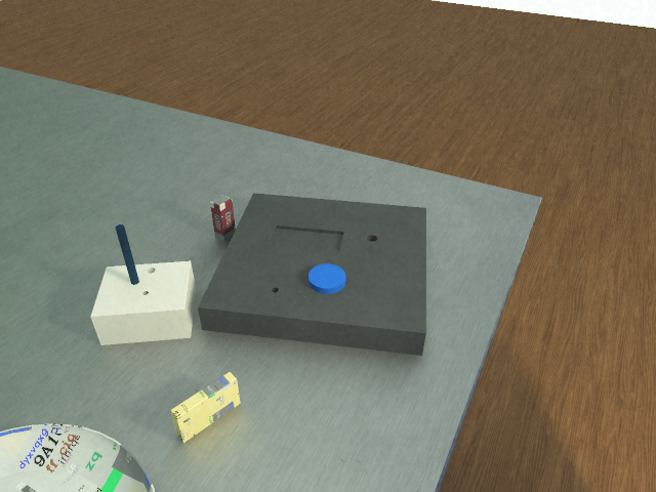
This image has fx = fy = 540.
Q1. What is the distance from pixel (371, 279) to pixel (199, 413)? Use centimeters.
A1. 21.4

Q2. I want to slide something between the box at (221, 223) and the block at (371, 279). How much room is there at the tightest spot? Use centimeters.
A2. 1.1

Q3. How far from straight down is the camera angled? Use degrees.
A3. 52

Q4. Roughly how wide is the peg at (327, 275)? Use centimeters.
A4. 3.8

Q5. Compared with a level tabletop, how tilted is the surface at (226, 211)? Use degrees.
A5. 89

